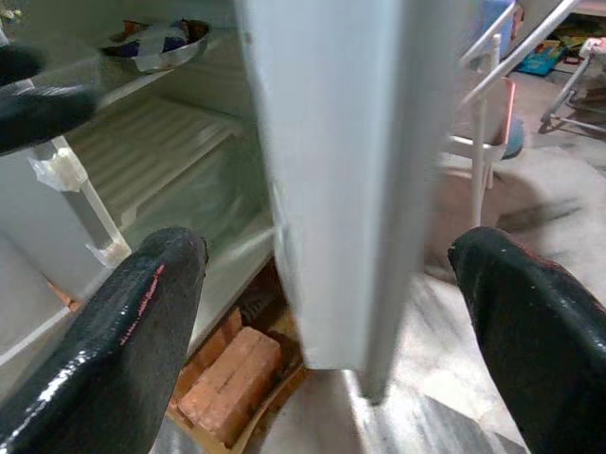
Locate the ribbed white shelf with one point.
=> (160, 141)
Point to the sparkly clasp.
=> sparkly clasp not visible
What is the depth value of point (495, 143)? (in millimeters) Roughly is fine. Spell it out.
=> eight hundred fifty-nine millimetres
